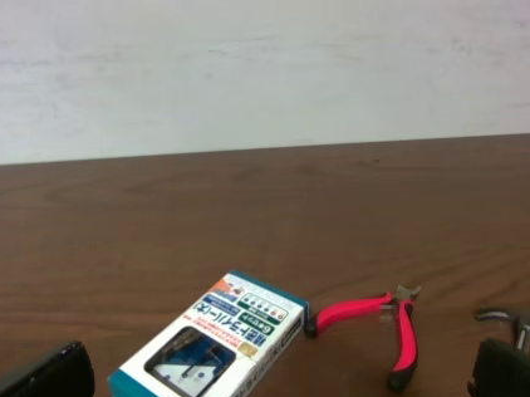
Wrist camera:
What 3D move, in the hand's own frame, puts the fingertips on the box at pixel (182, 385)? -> left: 61 mm, then down: 133 mm, then forward: 124 mm
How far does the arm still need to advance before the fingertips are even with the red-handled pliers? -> approximately 196 mm
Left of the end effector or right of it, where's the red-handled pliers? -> right
